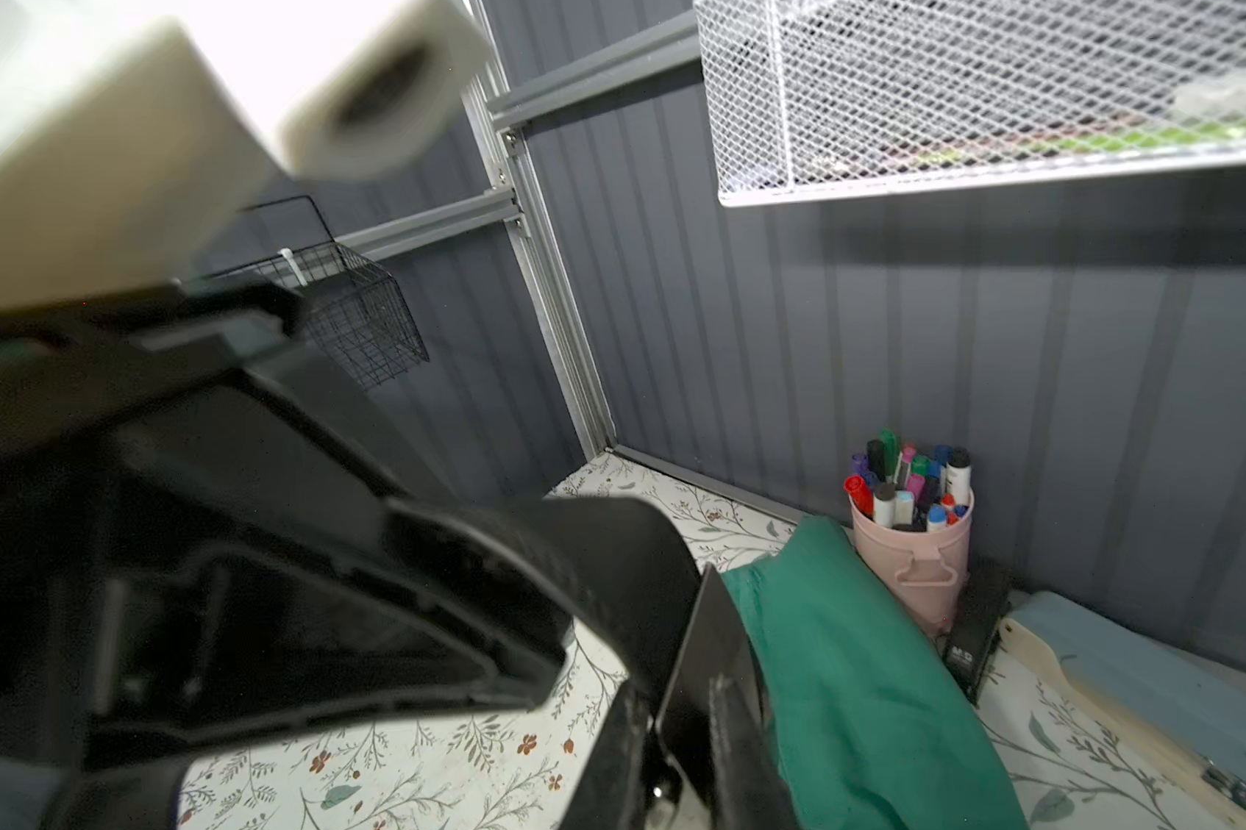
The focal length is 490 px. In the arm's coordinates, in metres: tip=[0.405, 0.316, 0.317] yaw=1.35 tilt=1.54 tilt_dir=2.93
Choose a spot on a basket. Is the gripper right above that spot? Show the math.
Basket: at (994, 81)
Where the gripper would land: (687, 705)
Gap right in the picture ≈ 0.154 m
Gap up in the picture ≈ 0.205 m
Picture right, in the arm's axes = (cos(yaw), sin(yaw)) = (cos(1.35), sin(1.35)) = (0.219, 0.976)
Picture up, in the arm's axes = (-sin(yaw), cos(yaw)) = (-0.976, 0.219)
Move = gap right * picture right + gap up * picture up = 0.154 * (0.219, 0.976) + 0.205 * (-0.976, 0.219) = (-0.166, 0.195) m
New position = tip + move = (0.405, 0.316) + (-0.166, 0.195) = (0.239, 0.511) m
Distance to move = sqrt((-0.166)^2 + 0.195^2) = 0.256 m
Lined up (within 0.02 m)? 0.256 >= 0.02, so no
